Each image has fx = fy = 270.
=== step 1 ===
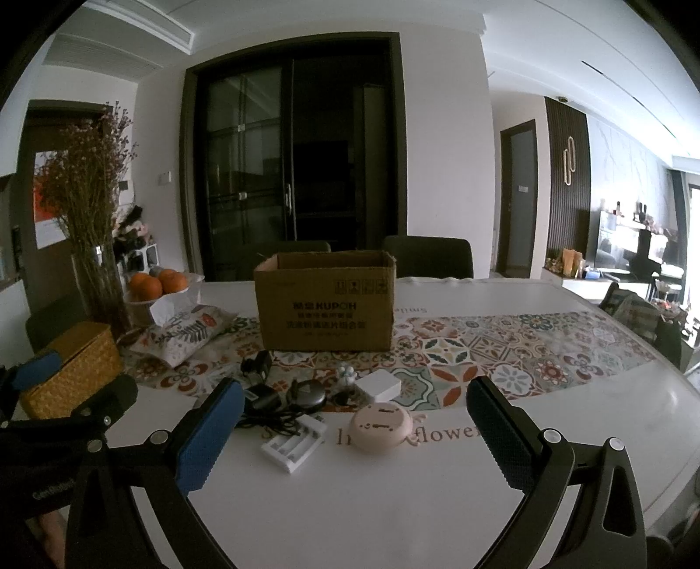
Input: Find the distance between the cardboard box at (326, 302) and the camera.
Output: It's about 41.8 centimetres away.
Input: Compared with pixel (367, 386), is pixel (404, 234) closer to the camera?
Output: No
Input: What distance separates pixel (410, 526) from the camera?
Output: Estimated at 17.9 centimetres.
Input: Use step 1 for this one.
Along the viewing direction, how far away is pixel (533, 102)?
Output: I'd estimate 189.5 centimetres.
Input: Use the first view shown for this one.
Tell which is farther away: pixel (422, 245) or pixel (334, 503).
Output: Pixel (422, 245) sits farther back.
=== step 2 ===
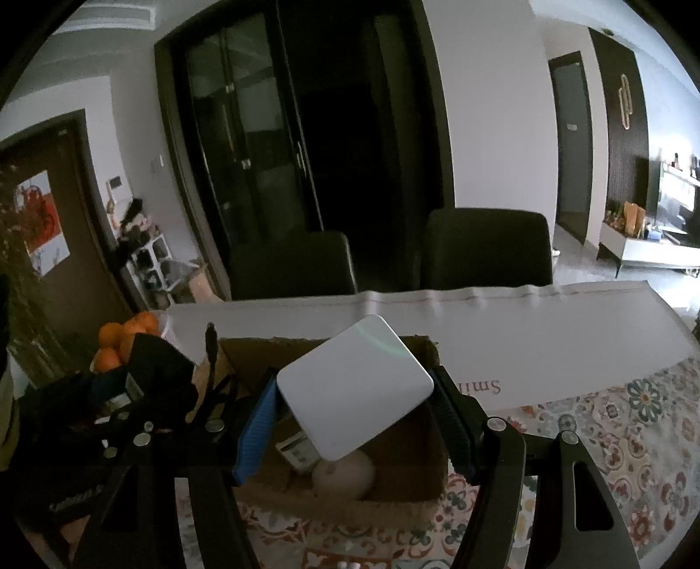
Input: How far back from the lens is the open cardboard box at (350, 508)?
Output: Somewhere near 12.8 centimetres.
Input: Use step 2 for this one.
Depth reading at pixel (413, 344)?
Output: Close to 23.4 centimetres.
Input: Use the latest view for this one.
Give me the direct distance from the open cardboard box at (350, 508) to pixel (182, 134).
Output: I'd say 190.7 centimetres.
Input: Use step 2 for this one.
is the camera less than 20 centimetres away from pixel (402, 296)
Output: No
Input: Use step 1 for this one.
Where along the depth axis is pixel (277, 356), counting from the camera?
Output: 45.6 centimetres from the camera.
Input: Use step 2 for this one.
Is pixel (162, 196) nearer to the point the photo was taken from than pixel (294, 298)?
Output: No
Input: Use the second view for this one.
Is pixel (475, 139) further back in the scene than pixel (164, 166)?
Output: No
